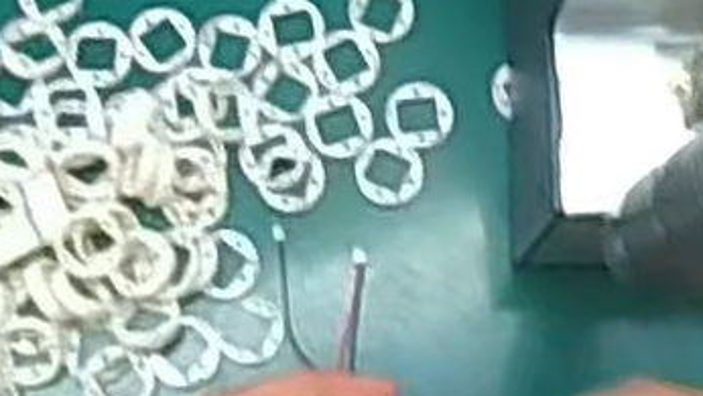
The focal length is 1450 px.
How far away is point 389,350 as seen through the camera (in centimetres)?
46.8

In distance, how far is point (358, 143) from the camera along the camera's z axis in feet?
1.565

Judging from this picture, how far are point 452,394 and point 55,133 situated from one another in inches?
6.04

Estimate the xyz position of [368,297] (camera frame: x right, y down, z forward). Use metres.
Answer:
(0.006, 0.032, 0.470)

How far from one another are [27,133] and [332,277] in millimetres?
109

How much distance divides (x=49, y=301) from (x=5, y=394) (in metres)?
0.032

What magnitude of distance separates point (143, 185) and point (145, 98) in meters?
0.032

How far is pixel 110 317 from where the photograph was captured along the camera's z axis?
0.459 metres

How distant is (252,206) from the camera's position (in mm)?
471

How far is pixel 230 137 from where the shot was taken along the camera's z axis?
0.473 m

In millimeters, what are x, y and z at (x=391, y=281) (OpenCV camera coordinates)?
(13, 27, 472)

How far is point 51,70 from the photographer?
480mm

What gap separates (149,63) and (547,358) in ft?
0.535

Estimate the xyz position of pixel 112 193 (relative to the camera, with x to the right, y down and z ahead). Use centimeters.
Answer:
(-7.7, -0.1, 47.1)

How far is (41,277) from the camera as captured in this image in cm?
45.2

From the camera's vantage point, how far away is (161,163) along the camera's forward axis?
1.513 ft

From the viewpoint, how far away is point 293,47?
484 millimetres

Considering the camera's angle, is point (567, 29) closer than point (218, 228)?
Yes

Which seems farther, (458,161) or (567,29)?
(458,161)

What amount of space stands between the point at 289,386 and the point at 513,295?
89mm

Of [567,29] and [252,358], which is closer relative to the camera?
[567,29]
